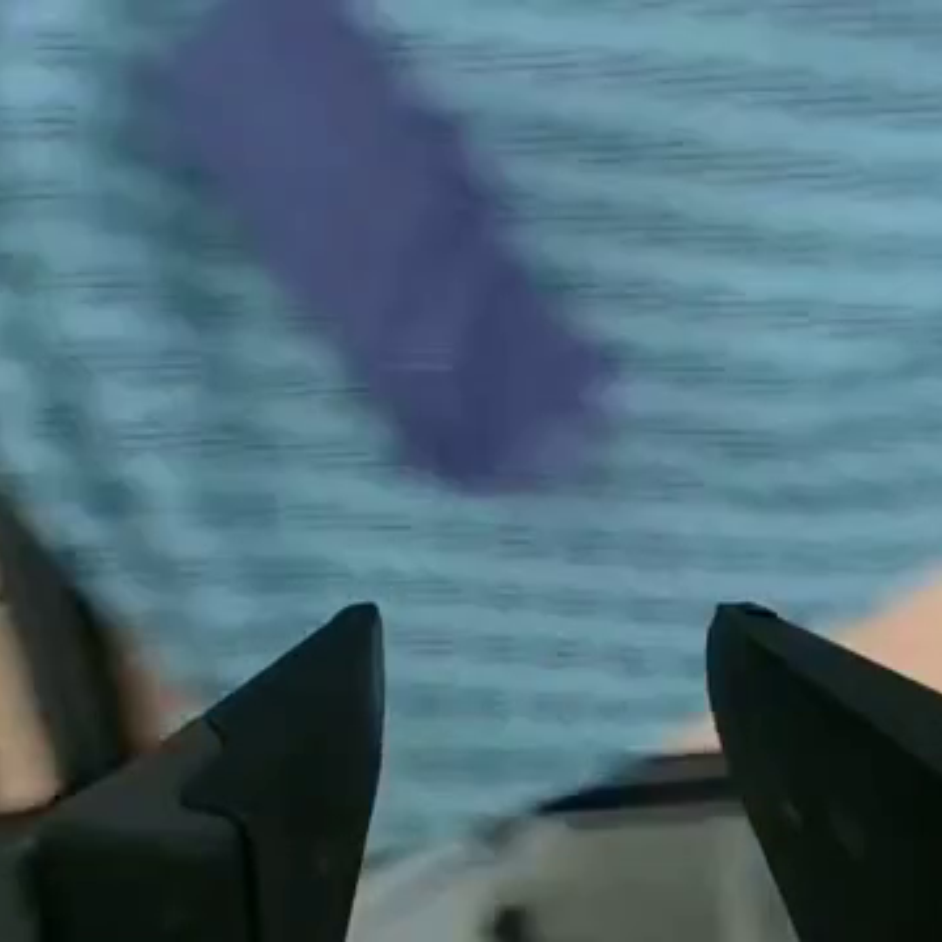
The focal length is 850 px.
Operator: The cloth at 872,312 on the left side of the tool?
[A] Yes
[B] No
Robot: B
Operator: If the end effector travels 160 mm straight along where it's pointed, does it stop short of the cloth at 872,312?
[A] Yes
[B] No
Robot: B
Operator: In the camera's picture, would you move the gripper up or down to point at the cloth at 872,312?
[A] down
[B] up
Robot: B
